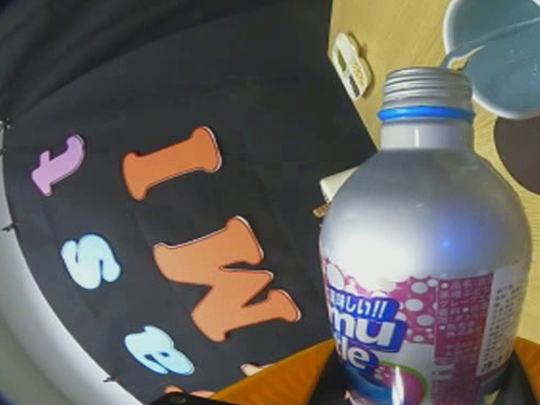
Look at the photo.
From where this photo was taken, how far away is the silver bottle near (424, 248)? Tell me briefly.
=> Somewhere near 76 millimetres.
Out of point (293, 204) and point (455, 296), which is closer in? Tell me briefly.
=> Closer: point (455, 296)
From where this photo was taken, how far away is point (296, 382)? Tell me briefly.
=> Around 101 millimetres.
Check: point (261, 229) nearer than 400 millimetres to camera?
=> no
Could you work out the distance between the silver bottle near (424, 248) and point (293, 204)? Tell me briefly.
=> 664 millimetres or so.
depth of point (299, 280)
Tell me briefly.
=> Approximately 752 millimetres.
